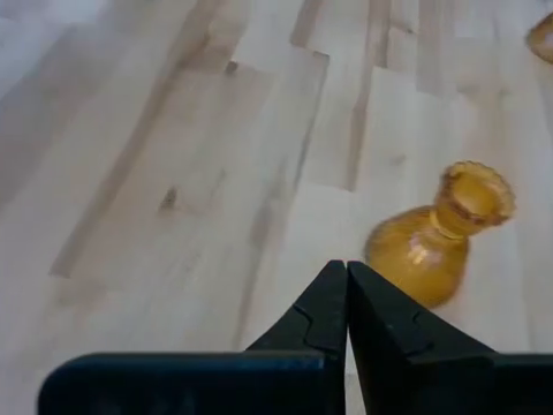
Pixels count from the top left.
From this vantage point, how far off is the spot at pixel <227, 236>?
[a] 0.26 metres [b] 0.99 metres [c] 0.50 metres
Answer: a
Compute the depth of the spot at pixel <142, 257> in camera coordinates.
[a] 0.60 metres [b] 0.24 metres [c] 0.38 metres
Answer: b
Estimate the true distance between the spot at pixel <227, 236> and the spot at pixel <111, 160>.
[a] 0.15 metres [b] 0.10 metres
Answer: b
Could you tell me how far apart the spot at pixel <260, 205> and the spot at pixel <551, 166> really are?
[a] 0.26 metres [b] 0.08 metres [c] 0.15 metres
Answer: a
does the spot at pixel <53, 224> exceed 0.2 metres in distance from the camera
[a] No [b] Yes
Answer: b
The spot at pixel <260, 205> is how far from the camera?
[a] 0.44 metres [b] 0.27 metres [c] 1.19 metres [d] 0.73 metres
Answer: b
